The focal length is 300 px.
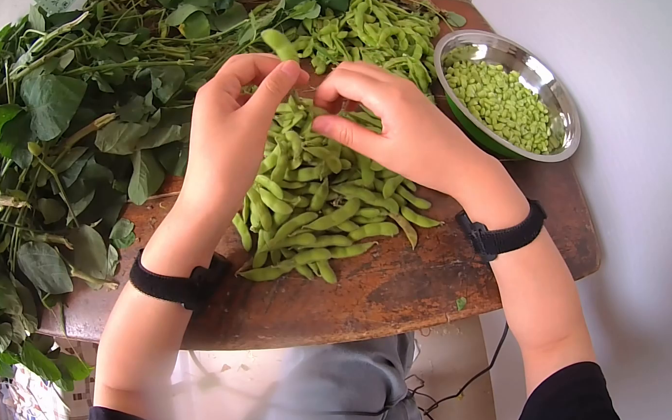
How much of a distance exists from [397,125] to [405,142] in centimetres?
1.3

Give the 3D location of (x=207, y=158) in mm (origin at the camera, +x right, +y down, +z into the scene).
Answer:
(-82, -33, 177)

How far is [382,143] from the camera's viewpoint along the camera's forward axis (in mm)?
209

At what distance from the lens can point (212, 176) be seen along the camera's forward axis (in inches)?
6.99

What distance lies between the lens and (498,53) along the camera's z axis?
33.8 centimetres

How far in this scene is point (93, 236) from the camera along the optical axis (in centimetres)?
27.5

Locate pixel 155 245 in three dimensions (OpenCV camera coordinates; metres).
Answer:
(-0.127, 0.025, 0.182)

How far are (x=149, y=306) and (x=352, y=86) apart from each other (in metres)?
0.218

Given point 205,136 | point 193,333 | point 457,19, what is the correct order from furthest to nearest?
point 457,19
point 193,333
point 205,136

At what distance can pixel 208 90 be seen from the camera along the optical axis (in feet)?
0.586

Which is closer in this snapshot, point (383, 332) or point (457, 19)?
point (383, 332)

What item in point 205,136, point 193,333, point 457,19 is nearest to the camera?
point 205,136

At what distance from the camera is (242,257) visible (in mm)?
288

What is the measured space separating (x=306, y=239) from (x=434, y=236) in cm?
13.4

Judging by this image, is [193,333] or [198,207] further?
[193,333]

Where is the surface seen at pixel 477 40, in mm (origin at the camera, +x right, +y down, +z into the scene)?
(192, -227, 322)

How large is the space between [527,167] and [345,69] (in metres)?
0.294

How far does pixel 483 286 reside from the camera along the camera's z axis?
0.282 metres

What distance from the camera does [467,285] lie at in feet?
0.925

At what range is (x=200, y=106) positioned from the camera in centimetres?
17.9

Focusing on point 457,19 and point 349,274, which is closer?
point 349,274

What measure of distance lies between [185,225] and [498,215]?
0.749 ft

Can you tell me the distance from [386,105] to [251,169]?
0.327 ft
